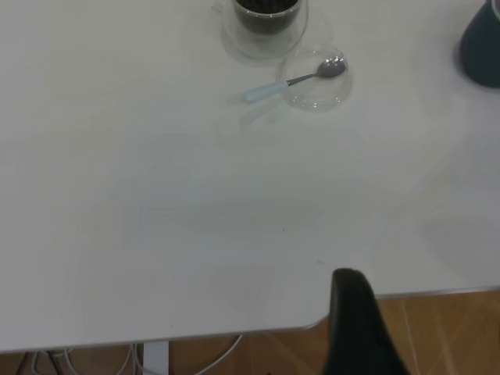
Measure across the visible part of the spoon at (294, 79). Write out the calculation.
Physical size ~ 12.7 cm
Edges: (244, 95), (344, 64)
Size in pixels = sqrt((344 - 244)**2 + (95 - 64)**2) = 105 px
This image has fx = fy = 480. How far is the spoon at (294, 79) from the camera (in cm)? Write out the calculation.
Distance = focal length * physical size / size in pixels = 480 * 12.7 / 105 = 58.1 cm
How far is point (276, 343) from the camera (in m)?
1.226
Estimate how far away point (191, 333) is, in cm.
45.6
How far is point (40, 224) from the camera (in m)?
0.499
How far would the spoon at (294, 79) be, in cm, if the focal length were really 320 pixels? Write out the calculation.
Distance = focal length * physical size / size in pixels = 320 * 12.7 / 105 = 38.7 cm
